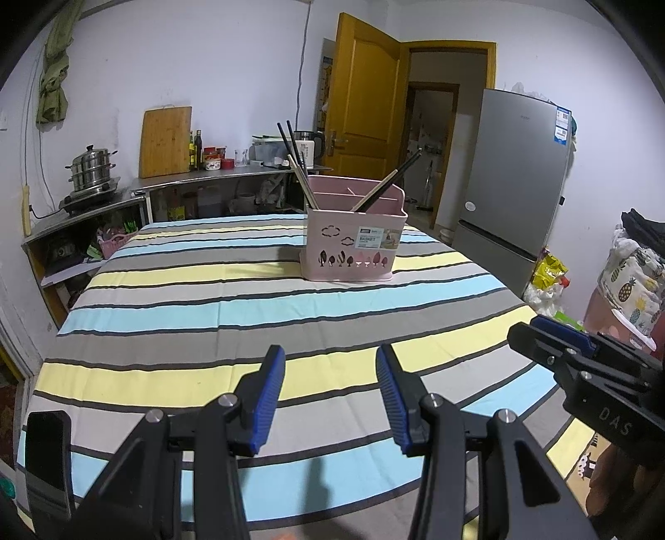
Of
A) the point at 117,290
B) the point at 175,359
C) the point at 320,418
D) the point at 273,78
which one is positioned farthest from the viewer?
the point at 273,78

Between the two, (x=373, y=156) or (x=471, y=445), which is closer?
(x=471, y=445)

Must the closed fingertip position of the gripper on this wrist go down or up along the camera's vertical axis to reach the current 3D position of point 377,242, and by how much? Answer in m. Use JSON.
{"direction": "up", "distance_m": 0.098}

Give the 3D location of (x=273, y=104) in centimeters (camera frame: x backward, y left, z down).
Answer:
(-146.0, 39.8, -129.0)

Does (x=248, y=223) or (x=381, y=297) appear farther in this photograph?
(x=248, y=223)

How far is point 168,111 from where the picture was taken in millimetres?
1033

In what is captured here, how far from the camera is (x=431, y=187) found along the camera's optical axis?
147.87 inches

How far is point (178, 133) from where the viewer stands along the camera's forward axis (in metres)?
1.130

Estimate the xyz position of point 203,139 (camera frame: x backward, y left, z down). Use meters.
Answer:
(-1.301, 0.804, -0.933)

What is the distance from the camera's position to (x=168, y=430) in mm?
60

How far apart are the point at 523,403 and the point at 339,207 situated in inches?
14.22

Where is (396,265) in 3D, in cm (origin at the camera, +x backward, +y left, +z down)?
(-44.6, -12.0, -3.5)

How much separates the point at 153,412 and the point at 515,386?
328 mm

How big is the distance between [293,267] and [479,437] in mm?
366

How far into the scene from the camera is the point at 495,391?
21.8cm

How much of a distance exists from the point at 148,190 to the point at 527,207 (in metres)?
1.777

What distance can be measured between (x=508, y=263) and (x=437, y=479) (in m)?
1.337

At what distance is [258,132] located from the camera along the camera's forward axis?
1512mm

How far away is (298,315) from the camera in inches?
11.94

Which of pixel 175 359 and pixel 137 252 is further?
pixel 137 252

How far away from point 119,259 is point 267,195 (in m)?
1.420

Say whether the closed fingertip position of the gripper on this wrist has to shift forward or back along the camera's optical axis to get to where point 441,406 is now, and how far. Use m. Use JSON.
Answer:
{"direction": "back", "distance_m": 0.059}

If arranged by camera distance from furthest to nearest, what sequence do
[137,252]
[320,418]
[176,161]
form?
[176,161] > [137,252] > [320,418]

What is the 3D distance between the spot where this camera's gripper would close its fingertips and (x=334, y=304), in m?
0.198

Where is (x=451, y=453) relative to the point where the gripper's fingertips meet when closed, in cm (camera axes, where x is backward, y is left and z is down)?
(7.9, -3.3, 1.0)

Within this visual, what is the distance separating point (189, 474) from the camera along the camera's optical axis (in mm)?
131

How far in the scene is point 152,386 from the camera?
0.187m
